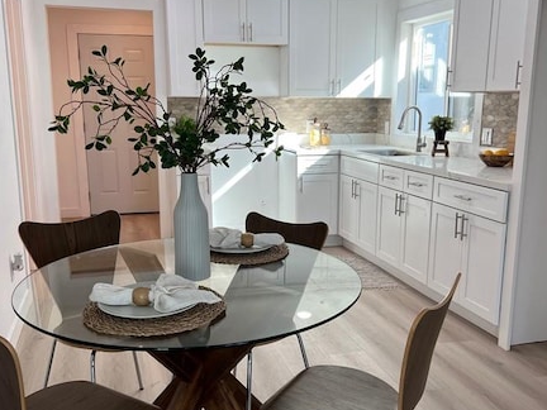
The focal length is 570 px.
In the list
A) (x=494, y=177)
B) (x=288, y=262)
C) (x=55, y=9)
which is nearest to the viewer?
(x=288, y=262)

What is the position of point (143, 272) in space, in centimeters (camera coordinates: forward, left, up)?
(199, 46, -24)

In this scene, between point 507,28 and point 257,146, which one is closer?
point 507,28

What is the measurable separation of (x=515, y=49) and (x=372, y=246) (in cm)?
184

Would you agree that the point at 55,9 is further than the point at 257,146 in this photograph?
Yes

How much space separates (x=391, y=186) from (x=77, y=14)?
4.23 metres

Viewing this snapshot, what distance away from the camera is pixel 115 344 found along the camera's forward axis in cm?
136

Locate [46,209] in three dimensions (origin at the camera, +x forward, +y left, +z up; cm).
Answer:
(491, 197, -4)

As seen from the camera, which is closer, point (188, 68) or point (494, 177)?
point (494, 177)

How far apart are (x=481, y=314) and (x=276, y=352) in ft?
3.90

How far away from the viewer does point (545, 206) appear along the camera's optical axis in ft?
9.62

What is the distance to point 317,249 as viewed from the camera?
2.48 meters

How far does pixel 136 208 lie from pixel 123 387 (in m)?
4.53

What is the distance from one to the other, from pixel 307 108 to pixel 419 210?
83.5 inches

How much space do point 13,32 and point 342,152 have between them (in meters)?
2.72

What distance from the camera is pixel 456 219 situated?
3340mm

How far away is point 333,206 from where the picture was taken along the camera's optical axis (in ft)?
16.6

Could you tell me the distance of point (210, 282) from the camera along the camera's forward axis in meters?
1.82

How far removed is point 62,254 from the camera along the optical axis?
2.47m

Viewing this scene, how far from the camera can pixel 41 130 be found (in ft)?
16.1

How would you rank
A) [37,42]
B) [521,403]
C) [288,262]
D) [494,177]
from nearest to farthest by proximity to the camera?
[288,262] < [521,403] < [494,177] < [37,42]

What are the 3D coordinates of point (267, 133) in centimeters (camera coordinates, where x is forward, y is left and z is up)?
(176, 2, 22)

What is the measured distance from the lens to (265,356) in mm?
2913
